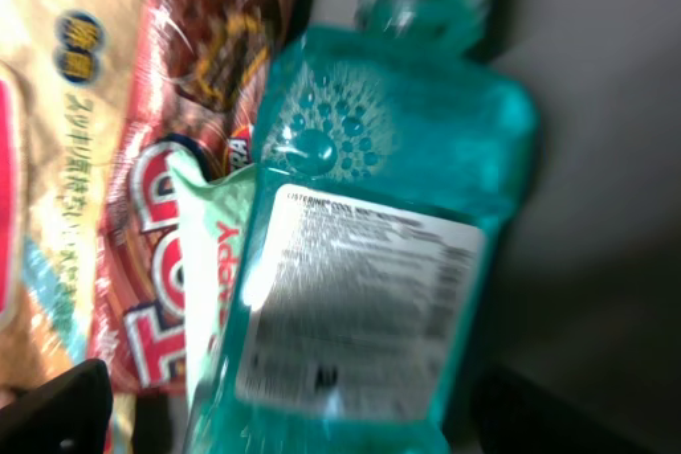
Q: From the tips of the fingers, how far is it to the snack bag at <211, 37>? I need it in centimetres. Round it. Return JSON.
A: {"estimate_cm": 10}
